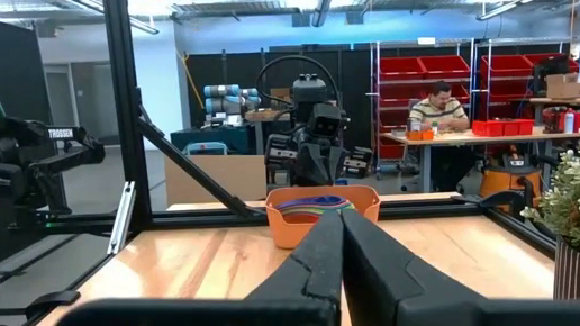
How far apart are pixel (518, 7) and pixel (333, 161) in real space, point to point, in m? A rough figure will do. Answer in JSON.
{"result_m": 4.63}
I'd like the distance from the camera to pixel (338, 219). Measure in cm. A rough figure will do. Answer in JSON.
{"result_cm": 10}
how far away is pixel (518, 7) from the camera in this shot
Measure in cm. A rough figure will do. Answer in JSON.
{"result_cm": 403}
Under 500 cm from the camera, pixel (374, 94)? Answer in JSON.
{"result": true}
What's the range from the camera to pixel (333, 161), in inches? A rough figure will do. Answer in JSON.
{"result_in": 24}
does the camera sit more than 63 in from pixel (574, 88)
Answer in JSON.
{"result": true}
